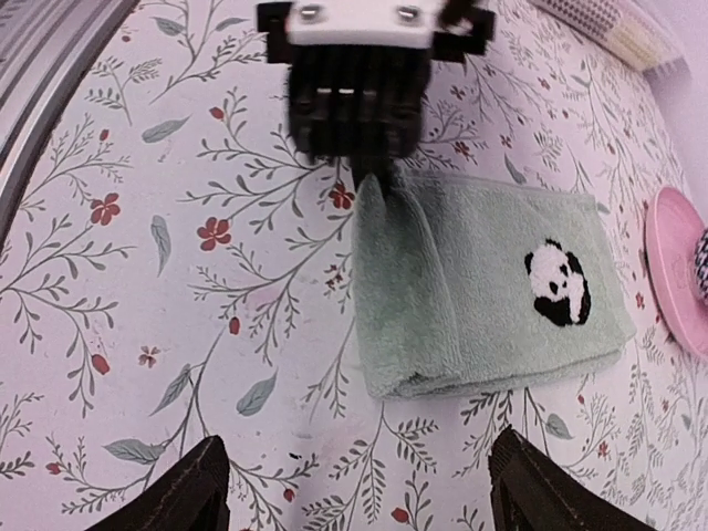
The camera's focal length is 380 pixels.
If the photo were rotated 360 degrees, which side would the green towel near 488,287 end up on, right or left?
right

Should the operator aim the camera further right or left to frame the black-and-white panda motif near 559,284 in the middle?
right

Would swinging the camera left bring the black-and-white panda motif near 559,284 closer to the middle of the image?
no

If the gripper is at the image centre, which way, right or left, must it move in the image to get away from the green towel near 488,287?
left

